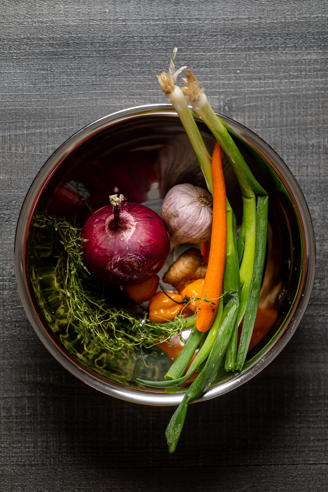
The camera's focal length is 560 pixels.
Input: Is the orange pepper at 166,307 less than 200 mm out from the lens?
Output: no
Input: Is the carrot at 214,248 less than 900 mm out from the lens?
Output: yes
Input: Is the red onion less than 1000 mm out from the lens?
Output: yes
Input: Is the ginger root less than 890 mm out from the lens?
Output: yes
Input: Is point 238,359 less than 250 mm out from the lens?
Output: no
Input: Is point 140,97 less than 320 mm out from the lens?
Output: no
Input: I want to know how far point 21,361 is from the camera. Roughly is fine.
Output: 568 mm
Input: Work out how far point 132,361 is from the camera's viewpoint. Roughly is fine.
Output: 532 mm
